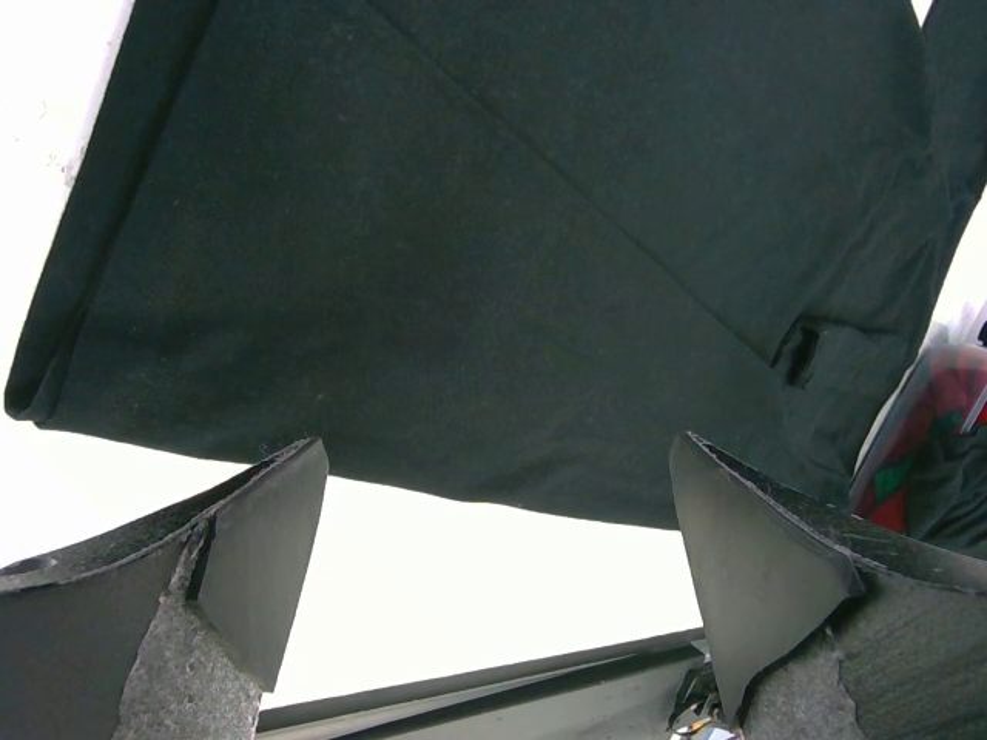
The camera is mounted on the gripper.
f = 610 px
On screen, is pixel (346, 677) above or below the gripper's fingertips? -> below
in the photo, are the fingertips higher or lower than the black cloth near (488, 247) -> lower
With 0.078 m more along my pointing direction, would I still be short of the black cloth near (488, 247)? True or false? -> true
